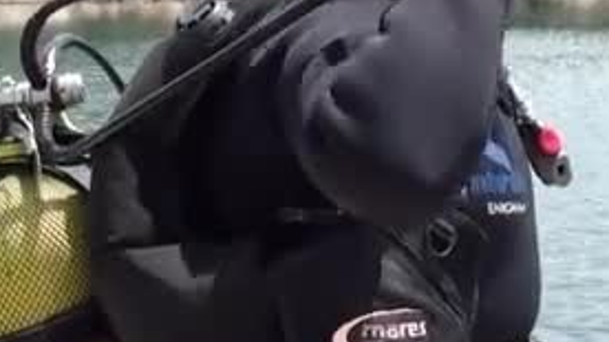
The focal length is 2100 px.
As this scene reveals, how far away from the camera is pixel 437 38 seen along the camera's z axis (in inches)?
87.6

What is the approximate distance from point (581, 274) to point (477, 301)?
14.5 metres

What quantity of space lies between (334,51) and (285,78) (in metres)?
0.06

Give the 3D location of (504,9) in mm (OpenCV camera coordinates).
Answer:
(223, -180, 2333)

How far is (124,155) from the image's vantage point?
2.42 meters

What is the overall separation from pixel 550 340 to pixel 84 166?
39.2 feet

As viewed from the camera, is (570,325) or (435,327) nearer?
(435,327)

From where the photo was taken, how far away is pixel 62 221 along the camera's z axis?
8.11 feet

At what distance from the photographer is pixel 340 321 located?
89.7 inches

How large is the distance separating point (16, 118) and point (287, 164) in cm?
38

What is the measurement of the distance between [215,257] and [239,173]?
0.32ft

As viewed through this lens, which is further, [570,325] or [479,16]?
[570,325]

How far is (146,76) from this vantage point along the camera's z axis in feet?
8.05

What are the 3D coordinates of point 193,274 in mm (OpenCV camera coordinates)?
(-124, 116, 2356)

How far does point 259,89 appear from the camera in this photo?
7.76 ft

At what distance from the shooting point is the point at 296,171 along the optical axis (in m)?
2.34

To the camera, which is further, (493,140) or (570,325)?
(570,325)

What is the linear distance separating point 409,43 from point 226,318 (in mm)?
384

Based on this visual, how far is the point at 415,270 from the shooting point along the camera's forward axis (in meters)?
2.31

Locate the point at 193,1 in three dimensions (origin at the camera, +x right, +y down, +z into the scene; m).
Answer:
(-0.15, -0.22, 2.74)

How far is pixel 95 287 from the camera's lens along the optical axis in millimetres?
2438
